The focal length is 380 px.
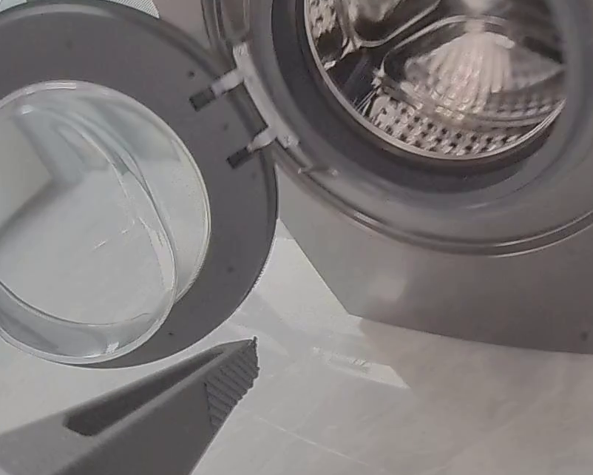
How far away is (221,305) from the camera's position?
53.4cm

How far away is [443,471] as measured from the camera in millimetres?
481

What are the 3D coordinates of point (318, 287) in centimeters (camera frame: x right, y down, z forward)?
(4.6, 11.2, 89.0)

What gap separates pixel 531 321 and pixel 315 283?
1.720 feet

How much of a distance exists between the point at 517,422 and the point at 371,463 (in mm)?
219

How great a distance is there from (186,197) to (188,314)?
0.17 meters

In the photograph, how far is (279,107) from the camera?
1.393 feet

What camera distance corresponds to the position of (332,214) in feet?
1.69

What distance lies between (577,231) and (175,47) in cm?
44.2

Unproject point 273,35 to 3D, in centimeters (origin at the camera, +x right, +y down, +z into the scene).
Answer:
(-3.2, -19.4, 35.3)

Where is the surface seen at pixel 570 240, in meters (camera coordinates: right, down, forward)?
(0.261, 0.013, 0.315)

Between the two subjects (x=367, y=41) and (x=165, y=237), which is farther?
(x=367, y=41)

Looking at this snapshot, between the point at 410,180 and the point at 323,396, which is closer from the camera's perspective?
the point at 410,180

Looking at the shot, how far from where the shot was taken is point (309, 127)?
0.42 metres

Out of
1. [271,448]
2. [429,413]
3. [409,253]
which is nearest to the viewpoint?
[409,253]

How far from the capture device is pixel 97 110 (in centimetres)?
37.6

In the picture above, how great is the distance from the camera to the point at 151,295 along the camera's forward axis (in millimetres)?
502

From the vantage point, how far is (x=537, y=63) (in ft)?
1.48

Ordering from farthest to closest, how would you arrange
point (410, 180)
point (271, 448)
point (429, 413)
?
point (271, 448) → point (429, 413) → point (410, 180)

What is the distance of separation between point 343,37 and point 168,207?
41.4cm

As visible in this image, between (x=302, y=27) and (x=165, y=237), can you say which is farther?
(x=165, y=237)

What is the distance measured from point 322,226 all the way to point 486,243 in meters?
0.23

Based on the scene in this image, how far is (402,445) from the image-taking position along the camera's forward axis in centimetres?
54.1
